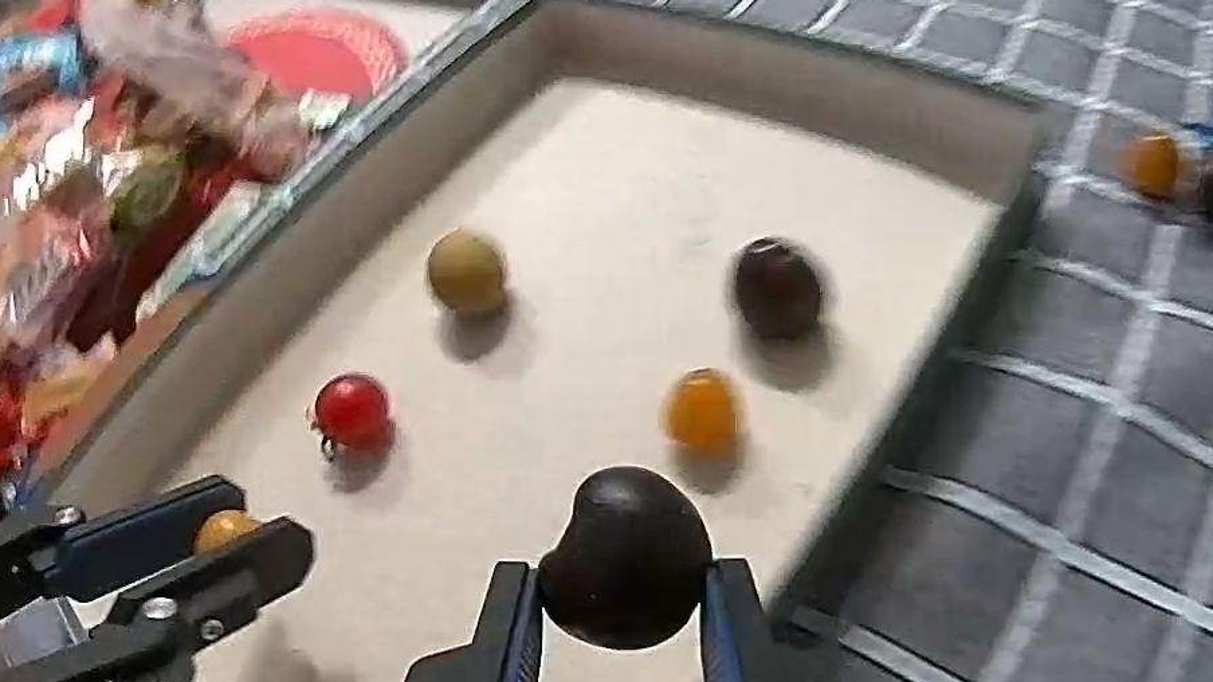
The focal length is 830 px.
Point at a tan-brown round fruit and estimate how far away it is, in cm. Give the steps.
Position in the image: (468, 273)
Edge pixels: (466, 230), (466, 316)
Apparent size = 316 - 230 = 86 px
True size ≈ 2.6 cm
Distance from the camera = focal length × true size / apparent size = 830 × 2.6 / 86 = 25.1 cm
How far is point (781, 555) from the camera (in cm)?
19.4
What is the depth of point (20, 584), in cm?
15.4
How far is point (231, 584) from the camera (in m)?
0.163
